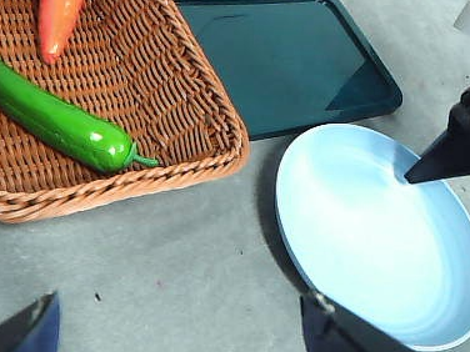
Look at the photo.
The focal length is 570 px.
The along-axis distance from the fingertips to the basket at x=185, y=165 works out to 0.212 m.
